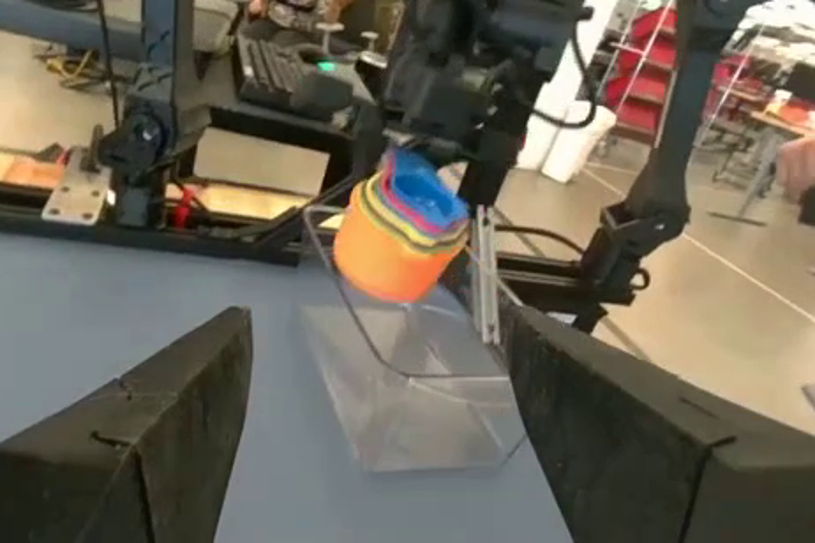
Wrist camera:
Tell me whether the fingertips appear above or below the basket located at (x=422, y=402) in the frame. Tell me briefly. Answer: In the frame, the fingertips are above the basket located at (x=422, y=402).
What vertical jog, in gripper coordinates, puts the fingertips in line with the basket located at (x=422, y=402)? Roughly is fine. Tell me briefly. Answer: Shift 16 centimetres down.
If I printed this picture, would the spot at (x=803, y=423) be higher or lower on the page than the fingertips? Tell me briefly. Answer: In the picture, the spot at (x=803, y=423) appears lower than the fingertips.
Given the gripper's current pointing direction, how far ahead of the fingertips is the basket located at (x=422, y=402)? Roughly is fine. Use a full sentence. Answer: The forward distance from the fingertips along the tool axis to the basket located at (x=422, y=402) is 20 centimetres.
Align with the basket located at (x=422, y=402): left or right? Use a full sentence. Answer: To reach the basket located at (x=422, y=402), the hand has to go right.
